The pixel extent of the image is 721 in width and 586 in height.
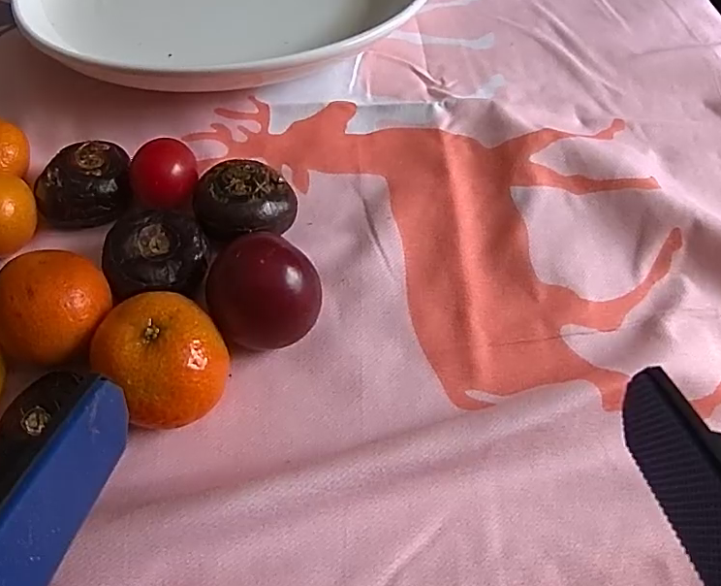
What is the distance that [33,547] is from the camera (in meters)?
0.074

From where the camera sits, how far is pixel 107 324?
182 mm

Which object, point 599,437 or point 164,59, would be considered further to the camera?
point 164,59

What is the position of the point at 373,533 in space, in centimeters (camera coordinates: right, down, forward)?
(0.4, 7.5, 17.5)

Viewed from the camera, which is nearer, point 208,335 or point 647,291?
point 208,335

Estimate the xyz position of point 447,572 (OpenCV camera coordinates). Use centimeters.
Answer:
(2.6, 8.8, 17.0)

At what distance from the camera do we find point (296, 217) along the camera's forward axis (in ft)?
0.803

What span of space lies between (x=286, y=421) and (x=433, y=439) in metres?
0.050

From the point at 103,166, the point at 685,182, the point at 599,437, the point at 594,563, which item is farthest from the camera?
the point at 685,182

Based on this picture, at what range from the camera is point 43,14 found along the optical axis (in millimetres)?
275

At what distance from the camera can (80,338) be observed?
0.600ft

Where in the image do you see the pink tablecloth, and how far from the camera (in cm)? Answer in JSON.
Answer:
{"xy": [533, 504], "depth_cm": 18.3}

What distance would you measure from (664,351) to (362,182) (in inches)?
5.76

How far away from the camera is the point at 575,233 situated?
24.7 centimetres

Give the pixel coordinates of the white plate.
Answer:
[97, 48]

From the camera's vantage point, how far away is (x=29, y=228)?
214 millimetres

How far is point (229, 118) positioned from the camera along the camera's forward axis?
0.271 metres

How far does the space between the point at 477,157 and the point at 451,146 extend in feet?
0.045

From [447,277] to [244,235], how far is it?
8.1 cm
